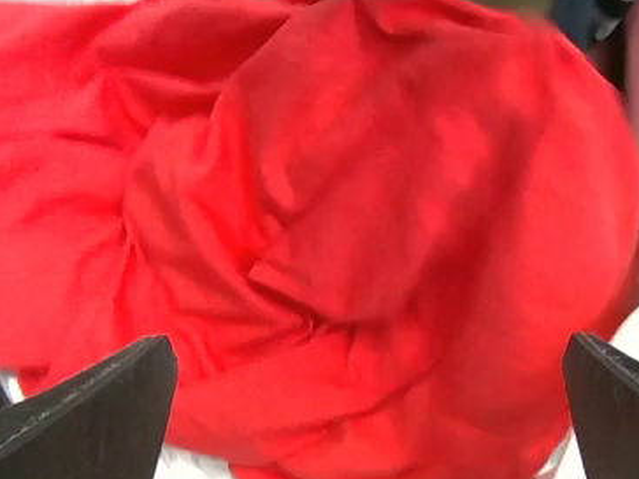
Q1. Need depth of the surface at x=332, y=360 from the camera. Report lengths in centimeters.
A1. 38.5 centimeters.

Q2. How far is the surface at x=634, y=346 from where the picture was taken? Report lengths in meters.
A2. 0.279 meters.

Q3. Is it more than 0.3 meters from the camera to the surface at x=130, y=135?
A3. Yes.

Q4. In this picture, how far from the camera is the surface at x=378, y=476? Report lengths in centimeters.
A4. 37.9 centimeters.

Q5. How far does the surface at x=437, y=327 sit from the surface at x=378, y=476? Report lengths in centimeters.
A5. 9.7 centimeters.

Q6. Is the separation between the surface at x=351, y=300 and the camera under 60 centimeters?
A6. Yes.

